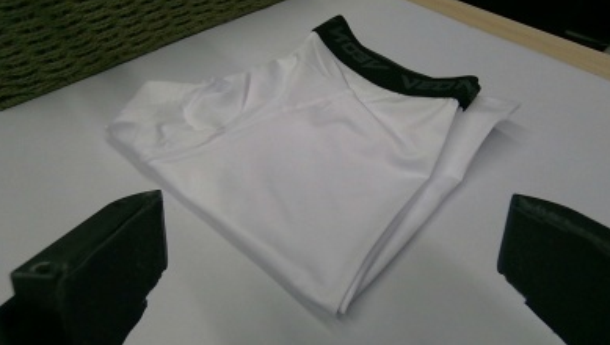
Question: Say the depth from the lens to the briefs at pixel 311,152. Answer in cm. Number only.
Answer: 24.8

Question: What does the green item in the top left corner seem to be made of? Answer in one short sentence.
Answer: It seems to be made of a woven or wicker-like material.

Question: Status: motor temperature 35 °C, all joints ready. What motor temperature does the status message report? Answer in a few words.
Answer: 35 °C

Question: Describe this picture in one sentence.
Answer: A folded white garment with a dark elastic waistband lies on a pale surface between two black gripper jaws, with a green woven item at the upper left.

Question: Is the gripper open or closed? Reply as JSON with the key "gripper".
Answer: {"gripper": "open"}

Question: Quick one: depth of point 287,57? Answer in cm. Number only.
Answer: 31.9

